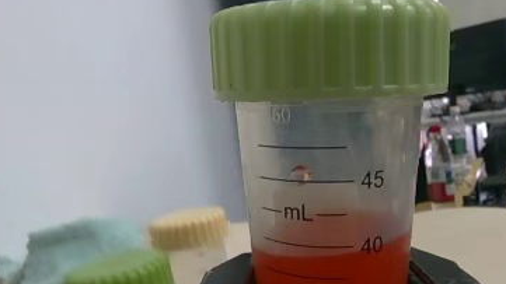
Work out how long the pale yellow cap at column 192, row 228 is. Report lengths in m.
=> 0.033
